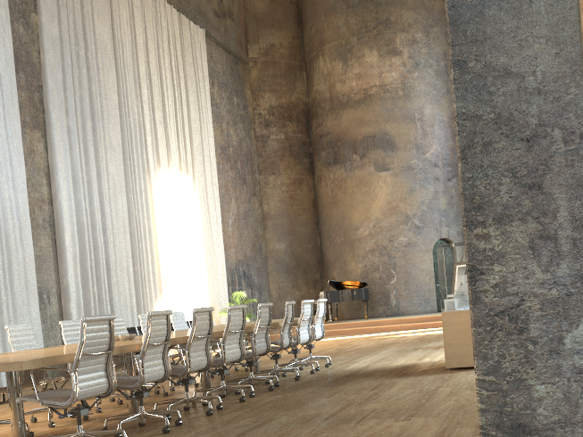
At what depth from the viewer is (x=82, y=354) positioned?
5.50 meters

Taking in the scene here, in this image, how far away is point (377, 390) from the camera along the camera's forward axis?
8.06 metres

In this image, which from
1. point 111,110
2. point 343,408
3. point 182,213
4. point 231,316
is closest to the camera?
point 343,408

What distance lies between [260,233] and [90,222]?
33.6 feet

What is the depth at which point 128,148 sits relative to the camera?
17352mm

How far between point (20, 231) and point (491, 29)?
1172cm

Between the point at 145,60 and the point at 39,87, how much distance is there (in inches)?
169

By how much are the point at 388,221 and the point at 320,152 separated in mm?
3543

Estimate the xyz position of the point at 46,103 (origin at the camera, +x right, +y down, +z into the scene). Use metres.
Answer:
(-4.45, -2.07, 14.81)

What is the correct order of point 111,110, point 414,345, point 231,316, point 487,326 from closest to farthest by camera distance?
point 487,326 < point 231,316 < point 414,345 < point 111,110

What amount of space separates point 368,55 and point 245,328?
17.3m

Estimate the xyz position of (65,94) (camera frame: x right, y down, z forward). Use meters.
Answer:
(-4.26, -2.31, 15.38)

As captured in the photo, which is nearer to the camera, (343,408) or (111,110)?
(343,408)

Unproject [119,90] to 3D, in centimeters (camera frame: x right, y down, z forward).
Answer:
(-367, -268, 1737)

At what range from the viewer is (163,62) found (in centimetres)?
1973

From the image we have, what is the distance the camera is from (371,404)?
6.99m

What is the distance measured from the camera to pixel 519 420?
2726 mm

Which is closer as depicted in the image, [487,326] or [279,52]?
[487,326]

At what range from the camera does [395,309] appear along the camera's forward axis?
78.8 ft

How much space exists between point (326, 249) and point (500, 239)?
23.2m

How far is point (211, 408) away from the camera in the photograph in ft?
23.6

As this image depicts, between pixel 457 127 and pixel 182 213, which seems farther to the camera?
pixel 182 213

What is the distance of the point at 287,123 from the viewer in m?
26.5
